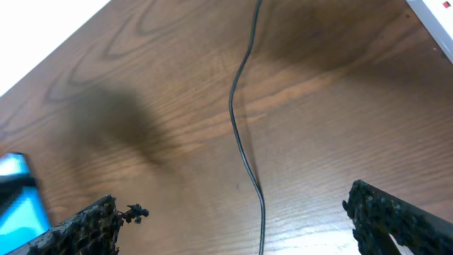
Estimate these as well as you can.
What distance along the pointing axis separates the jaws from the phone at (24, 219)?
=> About 3.4 inches along the axis.
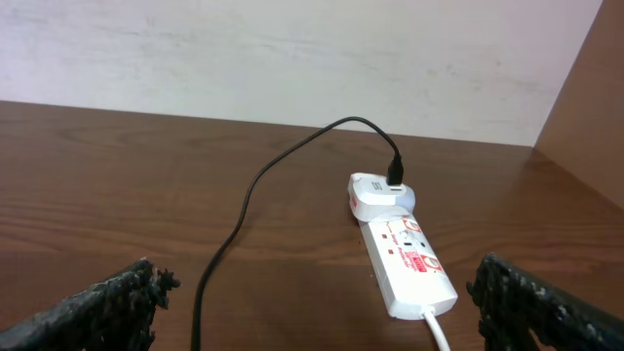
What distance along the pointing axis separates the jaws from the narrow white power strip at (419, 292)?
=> About 5.4 inches along the axis.
